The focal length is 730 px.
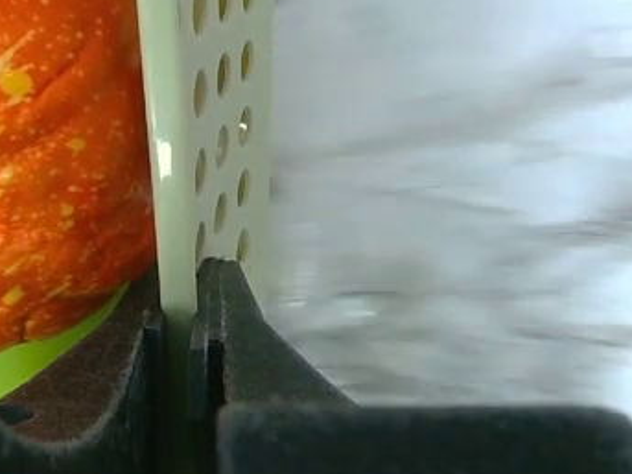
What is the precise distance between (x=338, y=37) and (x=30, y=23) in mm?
196

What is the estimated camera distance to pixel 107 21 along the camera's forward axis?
11.0 centimetres

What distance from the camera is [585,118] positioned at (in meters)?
0.271

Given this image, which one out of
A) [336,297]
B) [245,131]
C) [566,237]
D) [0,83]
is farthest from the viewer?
[336,297]

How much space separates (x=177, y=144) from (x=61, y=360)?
0.038m

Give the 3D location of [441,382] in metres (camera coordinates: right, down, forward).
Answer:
(0.052, 0.061, 0.319)

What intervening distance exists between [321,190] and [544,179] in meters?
0.086

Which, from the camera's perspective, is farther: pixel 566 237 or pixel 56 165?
pixel 566 237

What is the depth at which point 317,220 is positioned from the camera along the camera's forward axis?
1.023 feet

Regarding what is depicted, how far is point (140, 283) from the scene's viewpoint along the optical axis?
0.411ft

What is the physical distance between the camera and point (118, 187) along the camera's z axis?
118 millimetres

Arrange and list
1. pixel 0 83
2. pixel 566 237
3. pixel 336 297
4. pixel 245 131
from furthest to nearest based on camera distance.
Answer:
pixel 336 297
pixel 566 237
pixel 245 131
pixel 0 83

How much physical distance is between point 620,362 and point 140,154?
9.28 inches

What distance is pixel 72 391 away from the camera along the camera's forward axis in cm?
8.0

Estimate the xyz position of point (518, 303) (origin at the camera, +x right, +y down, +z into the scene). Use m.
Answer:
(0.078, 0.025, 0.299)

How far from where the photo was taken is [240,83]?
0.147 metres

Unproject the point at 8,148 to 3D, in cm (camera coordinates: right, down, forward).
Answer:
(-4.7, -1.3, 10.5)

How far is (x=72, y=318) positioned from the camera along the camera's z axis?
0.129 metres

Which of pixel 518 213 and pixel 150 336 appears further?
pixel 518 213

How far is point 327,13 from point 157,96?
0.630 feet

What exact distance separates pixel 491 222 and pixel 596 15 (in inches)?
3.29

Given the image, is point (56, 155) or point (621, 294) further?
point (621, 294)

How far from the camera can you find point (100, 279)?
0.125 metres
